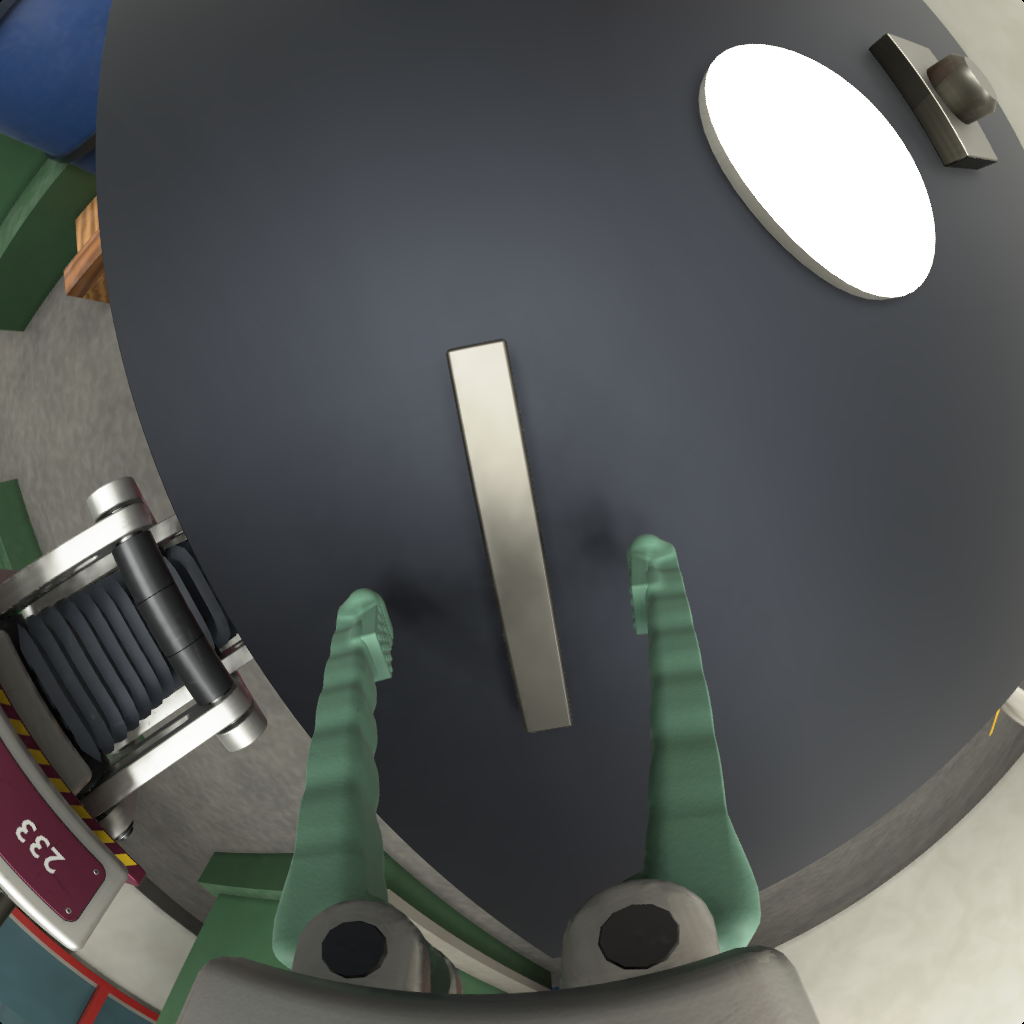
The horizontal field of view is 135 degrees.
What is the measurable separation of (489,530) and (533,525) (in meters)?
0.02

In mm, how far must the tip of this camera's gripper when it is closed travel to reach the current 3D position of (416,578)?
49

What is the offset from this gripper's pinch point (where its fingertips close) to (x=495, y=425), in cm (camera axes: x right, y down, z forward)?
(-0.4, -6.5, -0.6)

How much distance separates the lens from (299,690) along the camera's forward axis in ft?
0.69

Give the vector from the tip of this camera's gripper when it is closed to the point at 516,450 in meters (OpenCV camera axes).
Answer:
(0.004, -0.055, -0.004)

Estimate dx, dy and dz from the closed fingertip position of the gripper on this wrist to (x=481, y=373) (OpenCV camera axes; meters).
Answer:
(-0.009, -0.084, -0.010)

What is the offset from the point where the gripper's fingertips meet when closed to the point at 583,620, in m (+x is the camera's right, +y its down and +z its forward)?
(0.036, 0.020, 0.031)

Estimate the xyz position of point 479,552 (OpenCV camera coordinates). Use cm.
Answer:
(-1.5, 1.8, 19.4)

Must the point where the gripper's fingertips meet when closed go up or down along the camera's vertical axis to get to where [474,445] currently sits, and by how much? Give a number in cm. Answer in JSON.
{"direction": "up", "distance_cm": 5.7}

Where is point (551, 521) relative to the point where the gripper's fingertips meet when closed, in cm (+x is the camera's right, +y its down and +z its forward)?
(2.0, -2.7, 2.1)

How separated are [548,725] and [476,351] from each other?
0.565ft

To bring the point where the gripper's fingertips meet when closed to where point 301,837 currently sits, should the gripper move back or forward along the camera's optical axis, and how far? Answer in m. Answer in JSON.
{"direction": "back", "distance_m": 0.117}

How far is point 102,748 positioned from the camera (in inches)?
8.73

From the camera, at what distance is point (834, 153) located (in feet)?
0.43

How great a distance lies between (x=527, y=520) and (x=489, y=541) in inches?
0.69

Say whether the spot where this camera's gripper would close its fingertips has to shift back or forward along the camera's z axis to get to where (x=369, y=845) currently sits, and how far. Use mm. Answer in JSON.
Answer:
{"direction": "back", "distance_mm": 112}

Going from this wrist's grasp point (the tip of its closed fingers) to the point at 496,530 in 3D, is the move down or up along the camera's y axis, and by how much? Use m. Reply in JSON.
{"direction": "up", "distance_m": 0.024}

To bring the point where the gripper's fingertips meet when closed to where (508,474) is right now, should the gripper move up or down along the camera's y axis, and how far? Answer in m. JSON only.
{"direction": "up", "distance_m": 0.046}

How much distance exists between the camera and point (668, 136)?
15.0 centimetres

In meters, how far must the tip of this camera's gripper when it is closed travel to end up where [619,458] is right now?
0.07
